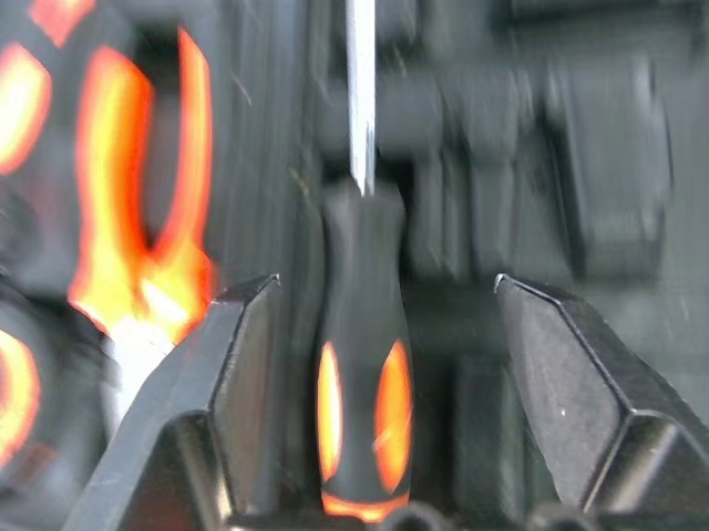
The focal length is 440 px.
what depth is the surface at [203, 71] at
In meters, please. Answer in JSON.
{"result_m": 0.13}
does the surface at [398, 63] exceed 0.26 metres in distance from the camera
Answer in JSON.
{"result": false}
Tell which is farther away: the surface at [438, 132] or the surface at [155, 22]. Answer in JSON.
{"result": "surface at [155, 22]"}
